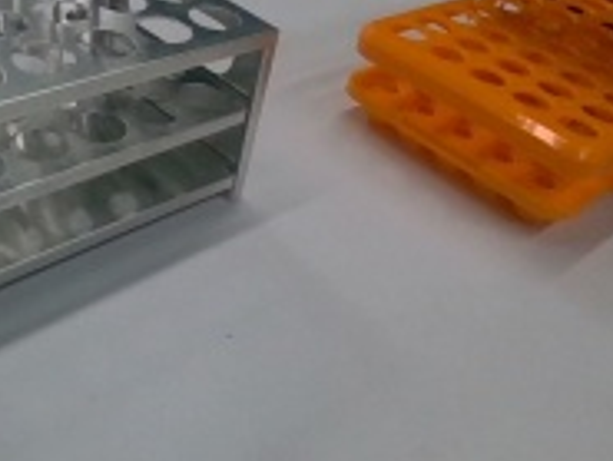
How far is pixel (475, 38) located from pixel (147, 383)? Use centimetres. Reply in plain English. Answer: The Euclidean distance from pixel (475, 38) to pixel (147, 383) measures 24.1 cm.
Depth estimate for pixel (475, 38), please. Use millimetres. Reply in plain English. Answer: The distance between the lens and pixel (475, 38) is 365 mm.
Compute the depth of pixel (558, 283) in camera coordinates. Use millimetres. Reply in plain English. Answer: From the viewpoint of this photo, pixel (558, 283) is 309 mm away.
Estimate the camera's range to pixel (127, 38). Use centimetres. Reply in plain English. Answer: Pixel (127, 38) has a depth from the camera of 22.9 cm.
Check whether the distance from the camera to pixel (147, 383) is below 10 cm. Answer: No
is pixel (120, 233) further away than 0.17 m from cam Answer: Yes
